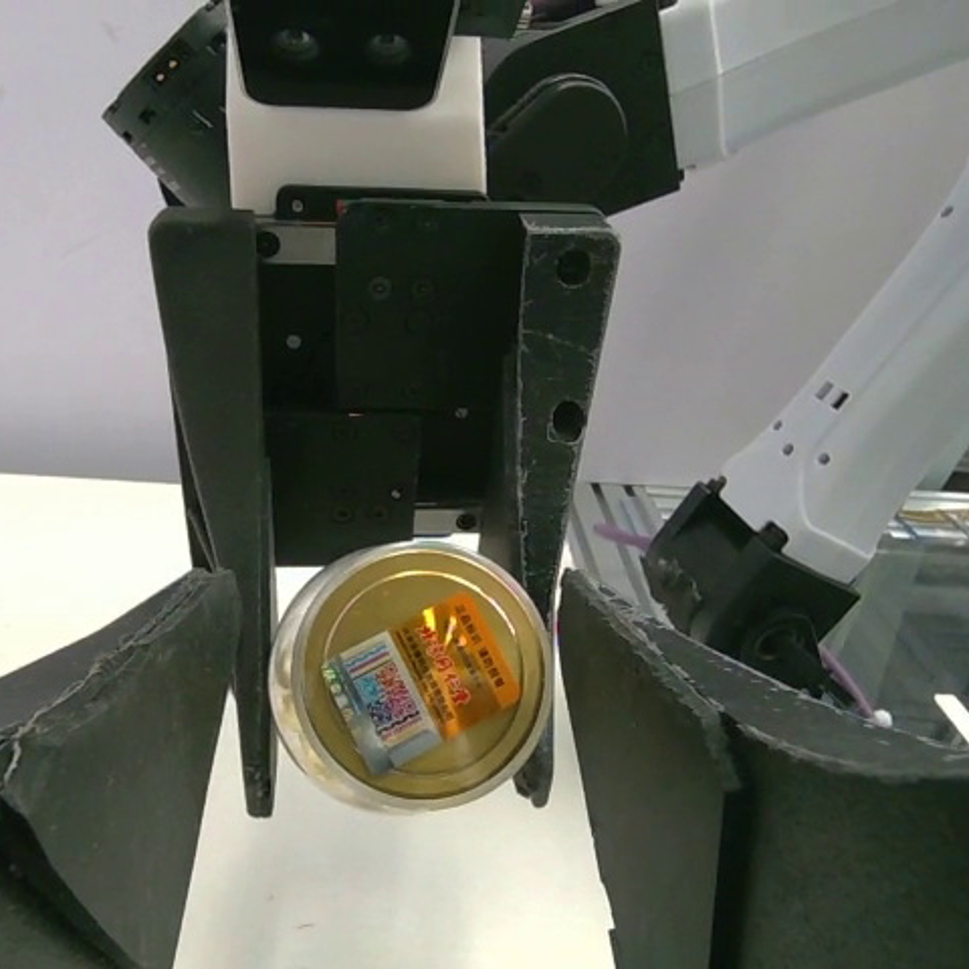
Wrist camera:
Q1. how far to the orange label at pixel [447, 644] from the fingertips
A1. Something like 3.3 centimeters.

